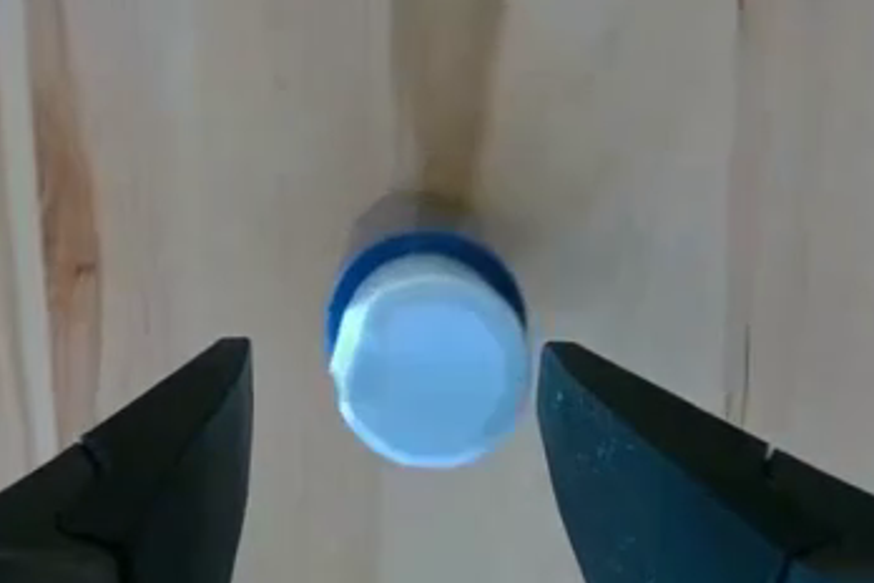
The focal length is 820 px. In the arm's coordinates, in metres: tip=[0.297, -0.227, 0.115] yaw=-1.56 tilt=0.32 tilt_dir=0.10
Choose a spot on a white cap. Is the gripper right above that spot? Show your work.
White cap: pixel (433, 368)
Spot straight below the gripper: (393, 386)
Gap right in the picture ~ 0.006 m
Gap up in the picture ~ 0.002 m
Picture right, in the arm's axes = (cos(yaw), sin(yaw)) = (cos(-1.56), sin(-1.56)) = (0.011, -1.000)
Picture up, in the arm's axes = (-sin(yaw), cos(yaw)) = (1.000, 0.011)
Move = gap right * picture right + gap up * picture up = 0.006 * (0.011, -1.000) + 0.002 * (1.000, 0.011) = (0.002, -0.006) m
Target = tip + move = (0.297, -0.227) + (0.002, -0.006) = (0.299, -0.233) m
Length of the move = sqrt(0.002**2 + (-0.006)**2) = 0.006 m
Lined up (within 0.02 m)? 0.006 < 0.02, so yes
